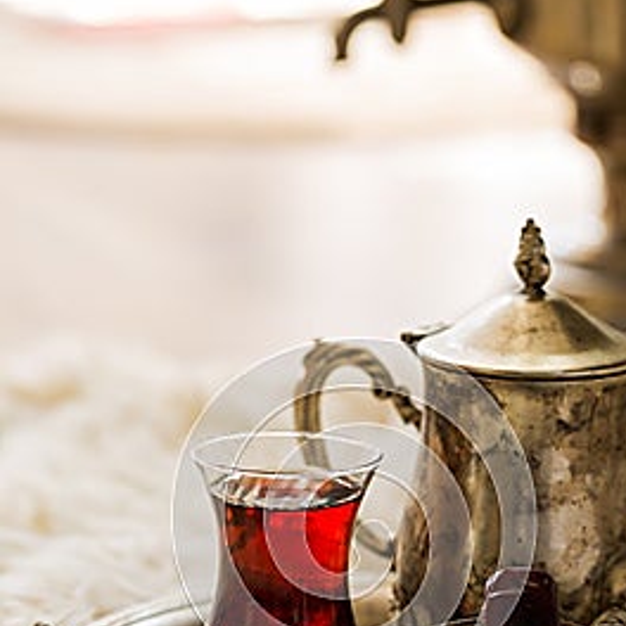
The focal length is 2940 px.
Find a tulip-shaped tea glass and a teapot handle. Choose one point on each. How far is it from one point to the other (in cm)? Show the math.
Tulip-shaped tea glass: pixel (280, 586), depth ≈ 84.8 cm
Teapot handle: pixel (380, 390), depth ≈ 91.0 cm
Offset across the image ≈ 6.6 cm
Depth offset = 91.0 − 84.8 = 6.2 cm
Distance = √(offset across the image² + depth offset²) = √(6.6² + 6.2²) = 9.1 cm
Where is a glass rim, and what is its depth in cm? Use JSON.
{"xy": [276, 439], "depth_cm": 89.7}
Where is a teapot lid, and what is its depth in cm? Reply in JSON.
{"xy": [532, 333], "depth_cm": 86.7}
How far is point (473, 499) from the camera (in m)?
0.876
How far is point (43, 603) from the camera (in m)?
0.992
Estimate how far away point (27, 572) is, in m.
1.027
